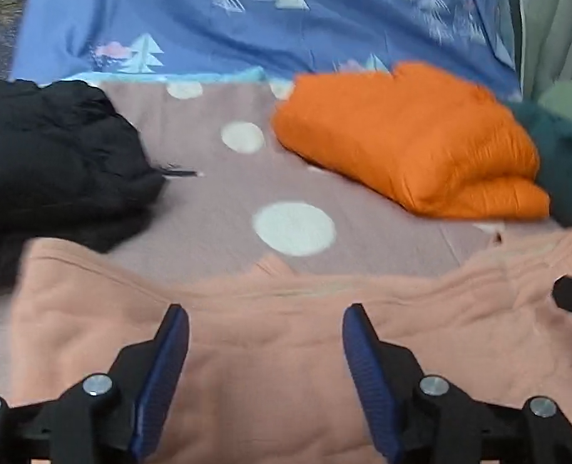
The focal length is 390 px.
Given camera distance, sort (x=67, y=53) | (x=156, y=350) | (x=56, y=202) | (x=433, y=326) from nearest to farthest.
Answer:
(x=156, y=350) → (x=433, y=326) → (x=56, y=202) → (x=67, y=53)

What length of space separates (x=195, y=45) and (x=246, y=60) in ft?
0.432

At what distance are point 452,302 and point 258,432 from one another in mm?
137

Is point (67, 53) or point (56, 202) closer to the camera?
point (56, 202)

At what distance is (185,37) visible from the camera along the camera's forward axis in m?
0.831

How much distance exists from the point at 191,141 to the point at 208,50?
41.0cm

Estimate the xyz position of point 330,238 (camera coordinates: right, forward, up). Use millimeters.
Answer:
(37, 325, -6)

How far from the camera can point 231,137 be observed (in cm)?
59.7

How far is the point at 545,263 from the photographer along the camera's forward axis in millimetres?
234

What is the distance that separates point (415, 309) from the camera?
206 mm

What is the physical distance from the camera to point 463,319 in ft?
0.669

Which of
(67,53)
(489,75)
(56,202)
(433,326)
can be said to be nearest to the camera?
(433,326)

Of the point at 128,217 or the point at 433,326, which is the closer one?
the point at 433,326

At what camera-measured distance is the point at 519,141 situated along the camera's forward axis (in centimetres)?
39.0

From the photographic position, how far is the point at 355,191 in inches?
15.67

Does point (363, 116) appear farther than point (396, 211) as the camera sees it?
Yes

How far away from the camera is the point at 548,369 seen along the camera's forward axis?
0.177 metres

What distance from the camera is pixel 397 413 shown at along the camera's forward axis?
0.076m

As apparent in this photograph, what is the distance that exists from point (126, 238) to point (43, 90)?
0.179 meters

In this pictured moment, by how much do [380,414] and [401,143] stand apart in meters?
0.336

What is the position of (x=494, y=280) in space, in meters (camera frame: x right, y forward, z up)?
(0.133, 0.220, -0.032)

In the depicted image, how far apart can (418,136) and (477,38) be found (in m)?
0.916

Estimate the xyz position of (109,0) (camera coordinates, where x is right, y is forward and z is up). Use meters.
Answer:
(-0.429, 0.748, 0.567)
